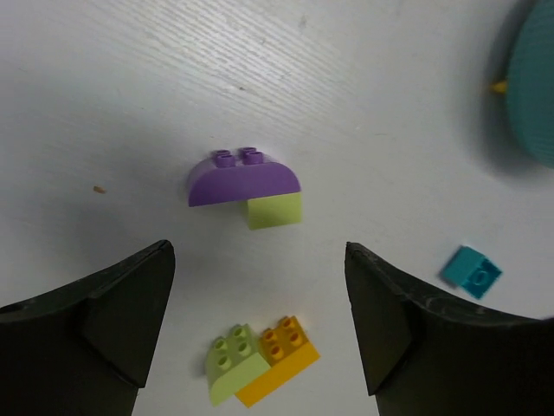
quick one: does the small teal brick located at (470,270) move right or left to get to the purple plastic brick located at (226,177)?
Left
Given that the small teal brick located at (470,270) won't move, must the orange plastic brick located at (289,351) go left or right to reach it?
Right
Judging by the picture, is the gripper right of the lime green lego located at (235,361) or left of it?
Right
